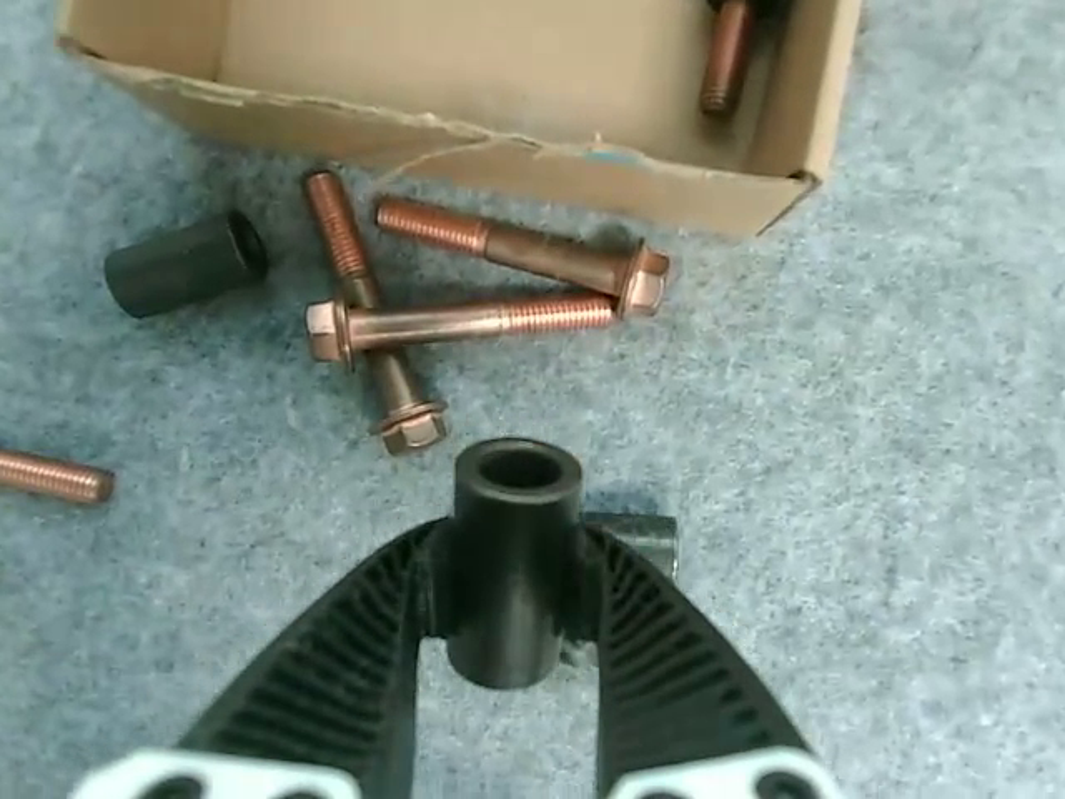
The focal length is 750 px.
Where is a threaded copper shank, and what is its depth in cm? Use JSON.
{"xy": [445, 228], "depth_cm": 19.1}
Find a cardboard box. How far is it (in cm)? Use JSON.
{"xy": [563, 100], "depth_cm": 19.7}
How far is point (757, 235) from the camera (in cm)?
19.6
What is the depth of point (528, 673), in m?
0.117
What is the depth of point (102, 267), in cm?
20.1
